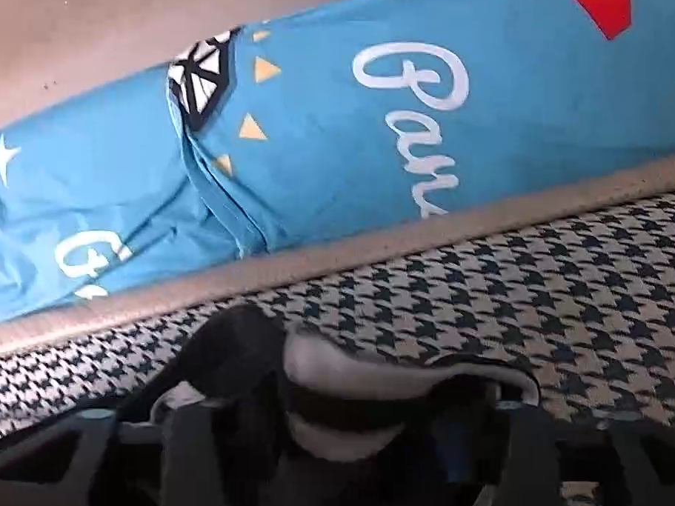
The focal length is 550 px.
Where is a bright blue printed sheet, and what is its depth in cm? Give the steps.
Position in the image: (380, 110)
Edge pixels: (330, 4), (383, 226)
Apparent size = √((383 − 330)² + (226 − 4)²) = 228 px
Real size ≈ 18.2 cm
Distance = focal length × real size ÷ apparent size = 550 × 18.2 ÷ 228 = 43.9 cm
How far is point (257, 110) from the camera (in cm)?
40.6
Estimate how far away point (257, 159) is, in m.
0.416
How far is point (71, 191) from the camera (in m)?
0.421
